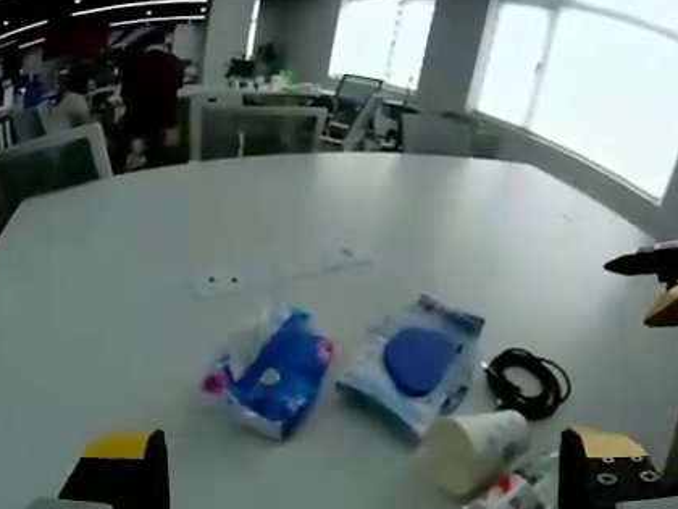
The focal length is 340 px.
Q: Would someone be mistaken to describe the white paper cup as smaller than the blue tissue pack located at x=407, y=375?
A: no
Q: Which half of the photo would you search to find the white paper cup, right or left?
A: right
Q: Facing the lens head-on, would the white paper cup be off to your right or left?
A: left
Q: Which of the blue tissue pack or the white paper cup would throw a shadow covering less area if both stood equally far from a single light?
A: the white paper cup
